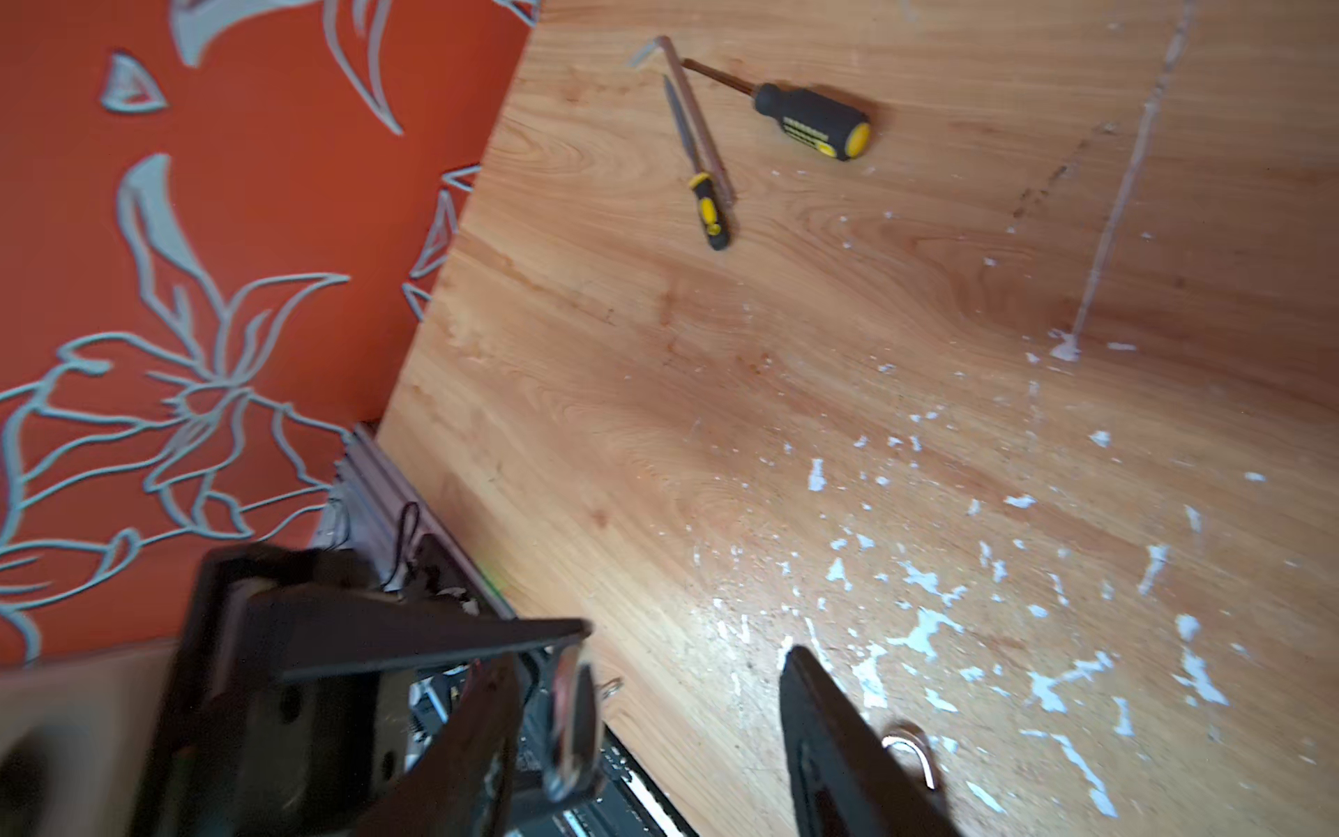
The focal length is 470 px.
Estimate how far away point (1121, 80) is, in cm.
24.4
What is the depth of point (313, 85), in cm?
45.3
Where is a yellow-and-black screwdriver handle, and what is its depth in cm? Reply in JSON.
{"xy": [704, 190], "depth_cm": 35.9}
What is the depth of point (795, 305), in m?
0.320
